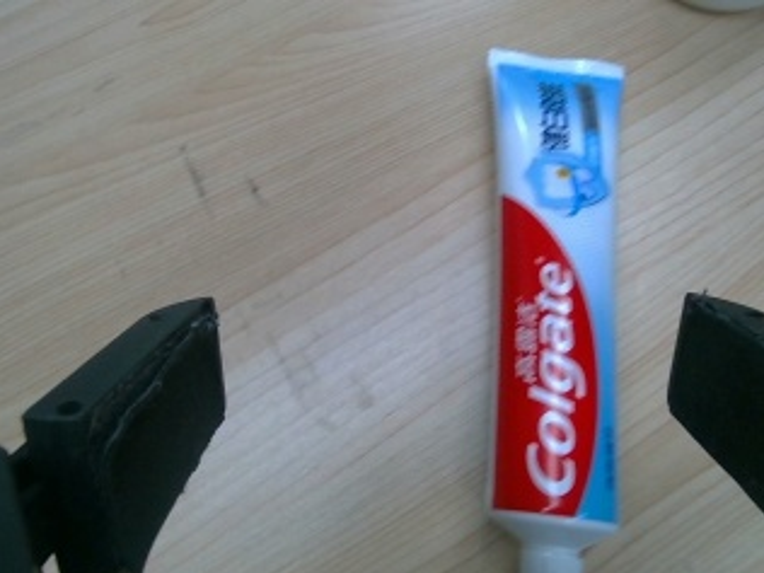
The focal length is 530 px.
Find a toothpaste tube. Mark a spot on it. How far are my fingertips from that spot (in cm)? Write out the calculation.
Where the fingertips would meet: pixel (436, 325), depth ≈ 11.4 cm
Toothpaste tube: pixel (557, 95), depth ≈ 21.2 cm
Forward = object depth - fingertip depth = 21.2 - 11.4 = 9.8 cm
Right of the fingertips ≈ 5.7 cm
Down from the fingertips ≈ -8.6 cm
Straight-line distance = √(forward² + right² + down²) = √(9.8² + 5.7² + (-8.6)²) = 14.2 cm
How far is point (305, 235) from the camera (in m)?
0.216
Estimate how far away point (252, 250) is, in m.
0.215
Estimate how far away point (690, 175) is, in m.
0.213
